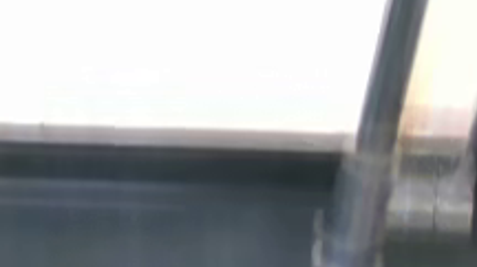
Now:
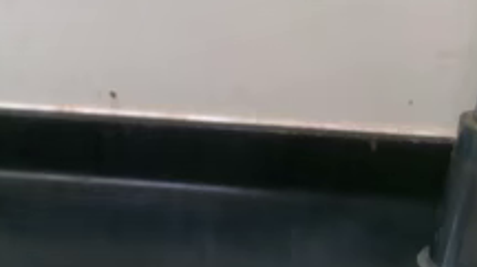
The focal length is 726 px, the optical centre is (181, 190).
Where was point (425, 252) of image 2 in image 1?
[318, 248]
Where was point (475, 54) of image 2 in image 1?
[365, 65]
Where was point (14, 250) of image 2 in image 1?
out of view
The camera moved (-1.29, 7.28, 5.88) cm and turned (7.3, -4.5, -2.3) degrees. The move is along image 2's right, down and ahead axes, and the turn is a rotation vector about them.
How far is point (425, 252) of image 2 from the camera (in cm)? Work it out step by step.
In image 1: (318, 248)
Lens distortion: small
Corrected for the turn = (318, 248) rotated by (-7.3, 4.5, 2.3) degrees = (377, 351)
Parallax in y = 351 - 252 = 99 px
Pixels from centre = 351 - 190 = 161 px
Depth = (focal length * move down - pixels from centre * move ahead) / parallax = (726 * 7.28 - 161 * 5.88) / 99 = (5285.28 - 946.68) / 99 = 4338.6 / 99 = 43.8 cm
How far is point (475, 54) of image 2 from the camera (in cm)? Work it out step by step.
In image 1: (365, 65)
Lens distortion: small
Corrected for the turn = (365, 65) rotated by (-7.3, 4.5, 2.3) degrees = (427, 166)
Parallax in y = 166 - 54 = 112 px
Pixels from centre = 166 - 190 = -24 px
Depth = (focal length * move down - pixels from centre * move ahead) / parallax = (726 * 7.28 - (-24) * 5.88) / 112 = (5285.28 - (-141.12)) / 112 = 5426.4 / 112 = 48.4 cm
